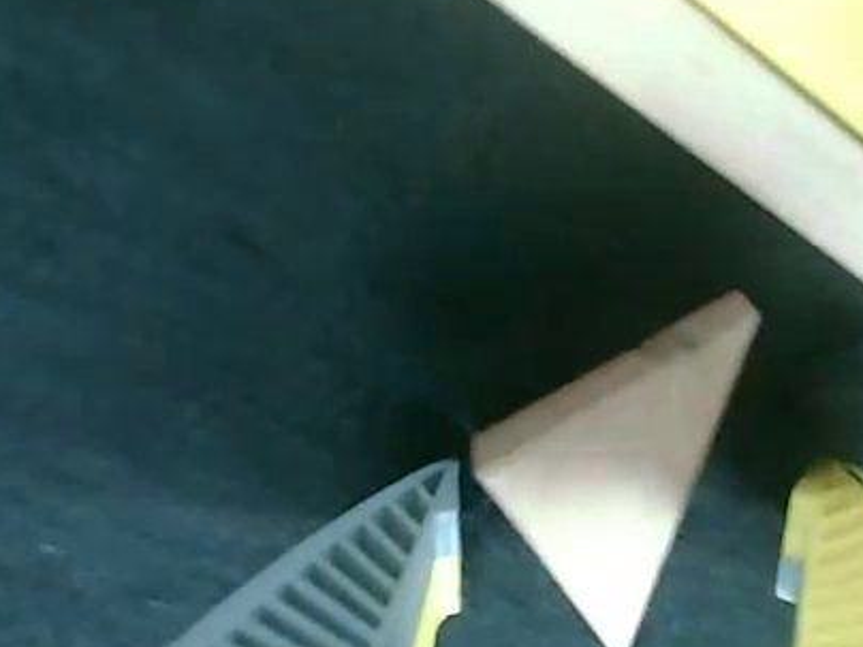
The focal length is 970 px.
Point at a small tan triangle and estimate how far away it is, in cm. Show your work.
Location: (614, 470)
Edge pixels: (515, 412), (696, 483)
Span in pixels = sqrt((696 - 515)^2 + (483 - 412)^2) = 194 px
Physical span: about 2.5 cm
Depth = focal length * physical span / span in pixels = 970 * 2.5 / 194 = 12.5 cm
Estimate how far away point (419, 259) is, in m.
0.107
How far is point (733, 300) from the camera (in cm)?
11.3
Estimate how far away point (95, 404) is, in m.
0.111
